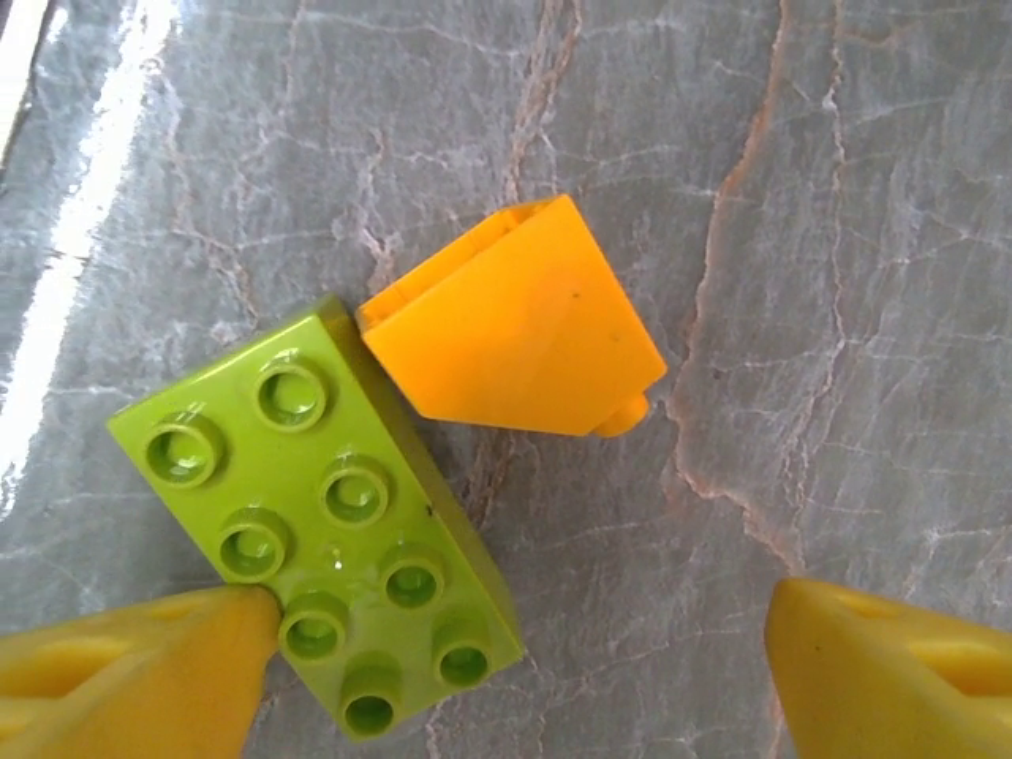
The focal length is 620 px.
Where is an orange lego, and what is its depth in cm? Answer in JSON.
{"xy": [514, 331], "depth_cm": 7.9}
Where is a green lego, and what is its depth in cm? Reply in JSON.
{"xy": [286, 457], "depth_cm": 8.3}
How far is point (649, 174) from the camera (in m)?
0.11
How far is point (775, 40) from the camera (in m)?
0.12
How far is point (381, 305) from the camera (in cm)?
9.9
